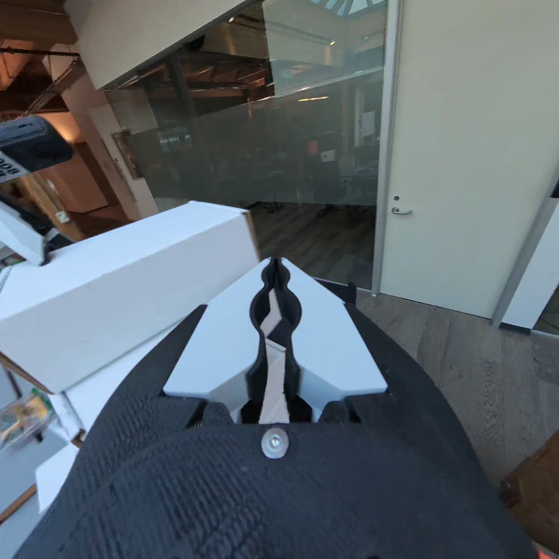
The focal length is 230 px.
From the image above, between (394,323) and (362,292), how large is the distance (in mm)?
505

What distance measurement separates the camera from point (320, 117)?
6.187 ft

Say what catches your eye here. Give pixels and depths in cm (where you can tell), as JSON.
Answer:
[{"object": "top box", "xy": [121, 287], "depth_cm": 13.8}, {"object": "pale door", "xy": [468, 151], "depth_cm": 150.8}, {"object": "glass wall", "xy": [257, 136]}]

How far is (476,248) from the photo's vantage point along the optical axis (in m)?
1.765

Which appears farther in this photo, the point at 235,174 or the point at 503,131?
the point at 235,174

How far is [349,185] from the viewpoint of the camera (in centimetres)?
204.0

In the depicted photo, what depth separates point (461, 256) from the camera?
6.086 feet

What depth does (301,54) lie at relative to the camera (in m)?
1.737

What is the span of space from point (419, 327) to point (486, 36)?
187.1 cm

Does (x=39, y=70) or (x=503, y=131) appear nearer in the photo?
(x=503, y=131)

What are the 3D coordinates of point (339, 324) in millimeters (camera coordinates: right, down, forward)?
(22, 17, 86)

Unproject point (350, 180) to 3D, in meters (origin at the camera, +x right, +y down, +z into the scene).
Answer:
(0.613, -0.851, 2.013)

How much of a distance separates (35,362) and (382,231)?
224.0 cm

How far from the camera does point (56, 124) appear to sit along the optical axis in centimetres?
493.3

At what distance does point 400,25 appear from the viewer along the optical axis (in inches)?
54.28

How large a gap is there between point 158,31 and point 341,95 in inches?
76.18

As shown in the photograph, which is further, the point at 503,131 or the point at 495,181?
the point at 495,181

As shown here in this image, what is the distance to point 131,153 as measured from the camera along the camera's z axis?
4425 mm
